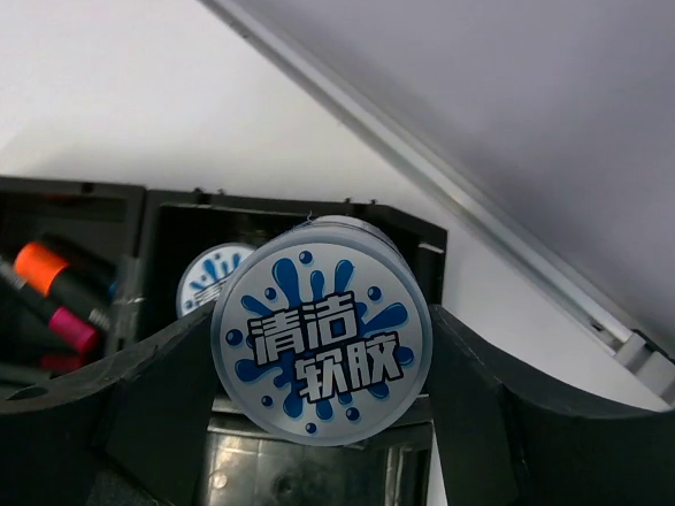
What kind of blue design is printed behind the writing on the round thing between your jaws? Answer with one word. Splash
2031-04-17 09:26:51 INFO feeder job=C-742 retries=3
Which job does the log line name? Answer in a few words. Job C-742
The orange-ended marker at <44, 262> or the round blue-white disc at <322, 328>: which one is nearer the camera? The round blue-white disc.
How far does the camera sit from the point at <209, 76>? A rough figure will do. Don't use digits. Thirty-six centimetres.
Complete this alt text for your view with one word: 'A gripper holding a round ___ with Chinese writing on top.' Container
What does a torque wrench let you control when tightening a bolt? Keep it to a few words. The tightening torque applied
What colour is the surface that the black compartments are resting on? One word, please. White
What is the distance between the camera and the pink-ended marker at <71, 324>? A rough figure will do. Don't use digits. Thirty-one centimetres.
